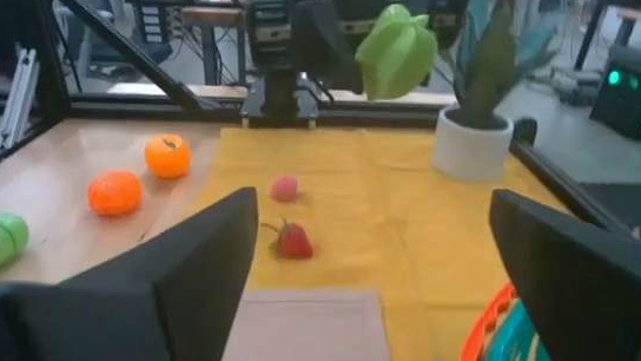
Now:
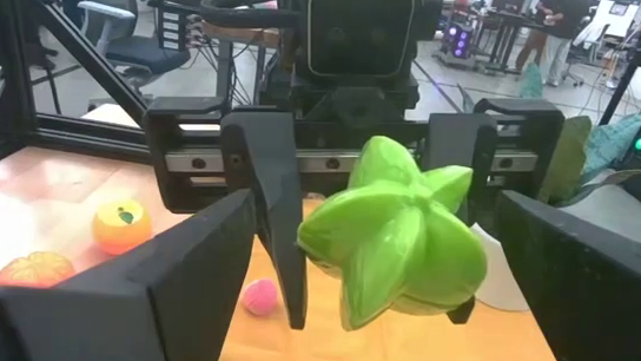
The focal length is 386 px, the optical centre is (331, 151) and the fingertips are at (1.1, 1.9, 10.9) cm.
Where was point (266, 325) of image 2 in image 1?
[291, 205]
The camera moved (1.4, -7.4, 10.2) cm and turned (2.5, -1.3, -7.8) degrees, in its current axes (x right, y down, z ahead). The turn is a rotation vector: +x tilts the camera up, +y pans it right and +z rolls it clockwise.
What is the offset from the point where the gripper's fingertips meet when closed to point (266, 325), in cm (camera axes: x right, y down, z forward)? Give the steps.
Same point in image 1: (291, 205)
Lens distortion: small
Without the rotation = (291, 205) rotated by (-2.5, 1.3, 7.8) degrees = (291, 217)
Shift in y = 217 - 325 = -108 px
Pixels from centre = 217 - 151 = 66 px
Depth = (focal length × move down - pixels from centre × move ahead) / shift = (386 × (-7.4) - 66 × 10.2) / (-108) = (-2856.4 - 673.2) / (-108) = -3529.6 / (-108) = 32.7 cm
Right of the camera = (x - centre x) × depth / focal length = (266 - 331) × 32.7 / 386 = -5.5 cm
Down from the camera = (y - centre y) × depth / focal length = (325 - 151) × 32.7 / 386 = 14.7 cm
From the fingertips = (right, down, depth) - fingertips = (-5.5, 14.7, 32.7) - (1.1, 1.9, 10.9) = (-6.6, 12.8, 21.8) cm
Between the fingers? no
